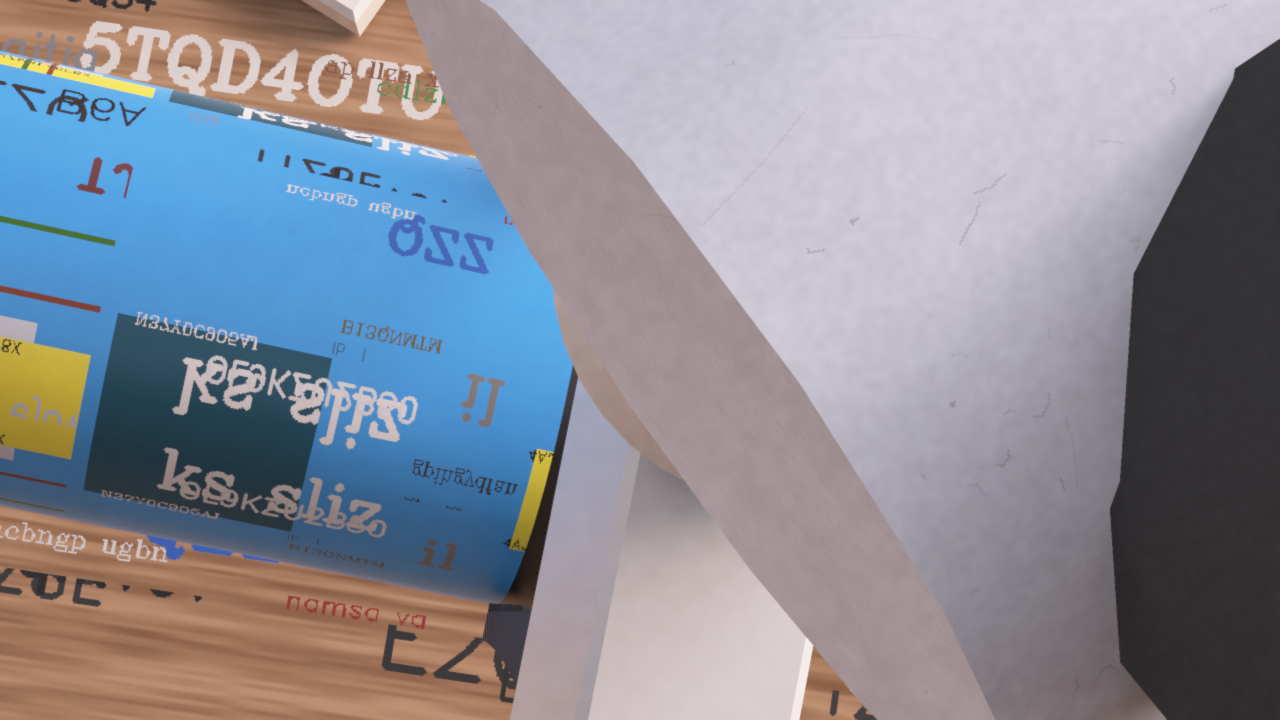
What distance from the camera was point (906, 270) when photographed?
0.150m

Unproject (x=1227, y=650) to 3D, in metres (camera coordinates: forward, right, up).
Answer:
(0.148, 0.032, -0.016)

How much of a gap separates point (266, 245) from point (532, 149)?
0.267 m

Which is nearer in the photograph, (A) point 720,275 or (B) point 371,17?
(A) point 720,275

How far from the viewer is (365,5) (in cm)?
71.5

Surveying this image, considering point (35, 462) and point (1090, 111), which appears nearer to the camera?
point (1090, 111)

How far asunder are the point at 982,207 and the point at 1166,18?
0.015m

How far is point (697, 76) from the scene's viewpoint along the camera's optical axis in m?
0.153

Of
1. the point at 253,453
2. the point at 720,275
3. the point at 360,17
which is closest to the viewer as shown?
the point at 720,275

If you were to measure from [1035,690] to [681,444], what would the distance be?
0.051m

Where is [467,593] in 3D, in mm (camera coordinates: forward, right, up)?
(471, -30, -40)

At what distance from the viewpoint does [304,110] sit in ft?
2.368

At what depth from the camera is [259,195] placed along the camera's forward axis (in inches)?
17.53

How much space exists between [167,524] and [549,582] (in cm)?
14.1

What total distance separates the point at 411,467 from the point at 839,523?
0.286 metres

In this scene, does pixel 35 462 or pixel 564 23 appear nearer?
pixel 564 23

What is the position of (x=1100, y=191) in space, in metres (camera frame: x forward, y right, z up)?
(0.151, 0.025, 0.009)

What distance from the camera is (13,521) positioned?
697mm

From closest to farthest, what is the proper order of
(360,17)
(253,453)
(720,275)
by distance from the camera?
(720,275)
(253,453)
(360,17)

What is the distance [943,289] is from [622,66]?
22 millimetres

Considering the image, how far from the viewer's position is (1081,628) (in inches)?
6.26

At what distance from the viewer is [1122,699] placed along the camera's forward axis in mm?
165

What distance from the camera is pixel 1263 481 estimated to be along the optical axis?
0.145 metres
